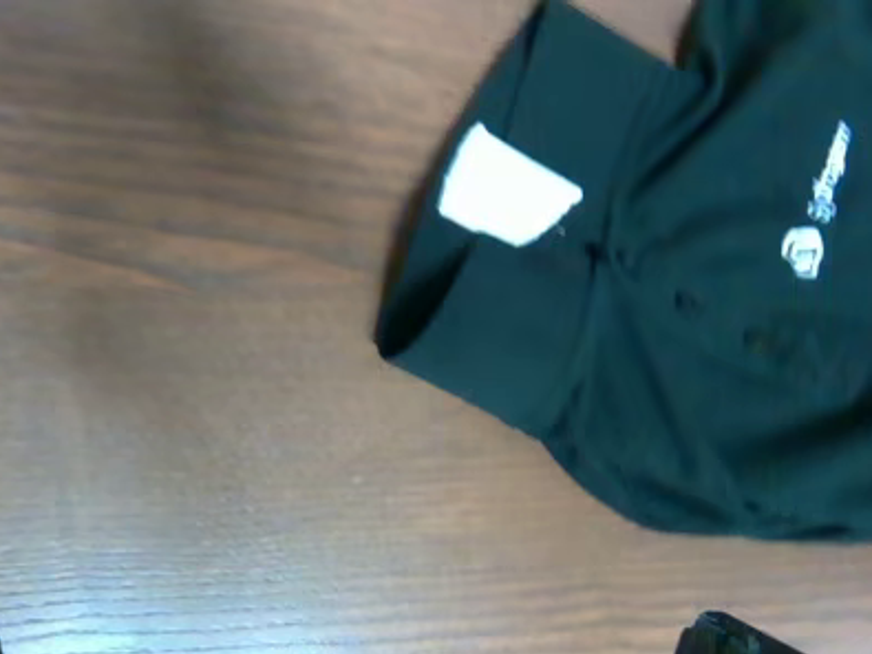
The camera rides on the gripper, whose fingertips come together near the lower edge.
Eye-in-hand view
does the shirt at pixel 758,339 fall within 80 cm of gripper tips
yep

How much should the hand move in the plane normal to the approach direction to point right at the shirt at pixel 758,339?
20.4 cm to the right and 5.6 cm down

